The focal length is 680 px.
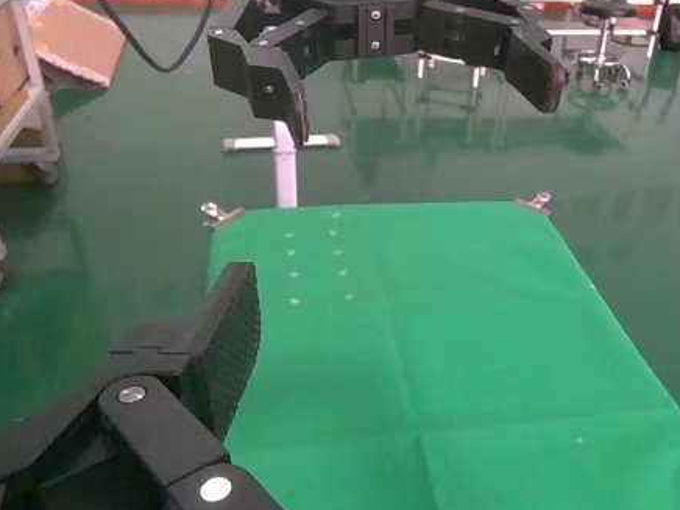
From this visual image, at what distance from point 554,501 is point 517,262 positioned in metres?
0.425

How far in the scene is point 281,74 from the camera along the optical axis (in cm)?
27.9

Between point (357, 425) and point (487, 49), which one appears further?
point (357, 425)

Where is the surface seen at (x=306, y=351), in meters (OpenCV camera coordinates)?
(-0.040, 0.124, 0.890)

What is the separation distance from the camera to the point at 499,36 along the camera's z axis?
1.047ft

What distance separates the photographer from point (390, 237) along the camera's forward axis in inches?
43.45

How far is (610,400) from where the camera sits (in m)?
0.775

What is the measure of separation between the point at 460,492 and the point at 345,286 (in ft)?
1.268

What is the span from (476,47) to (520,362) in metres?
0.585

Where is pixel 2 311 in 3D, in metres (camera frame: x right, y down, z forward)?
(-0.820, 0.138, 1.802)

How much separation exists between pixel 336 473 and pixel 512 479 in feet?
0.607

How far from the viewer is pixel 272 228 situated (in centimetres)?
115.6

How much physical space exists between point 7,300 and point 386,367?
4.328 feet

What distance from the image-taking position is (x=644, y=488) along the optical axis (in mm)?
669

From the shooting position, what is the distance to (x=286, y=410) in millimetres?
806

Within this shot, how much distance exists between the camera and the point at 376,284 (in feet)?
3.277

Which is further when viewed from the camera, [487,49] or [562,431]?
[562,431]

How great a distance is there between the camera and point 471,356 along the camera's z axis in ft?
2.805

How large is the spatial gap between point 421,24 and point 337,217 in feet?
2.727

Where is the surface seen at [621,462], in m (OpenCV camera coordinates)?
(0.304, 0.225, 0.701)
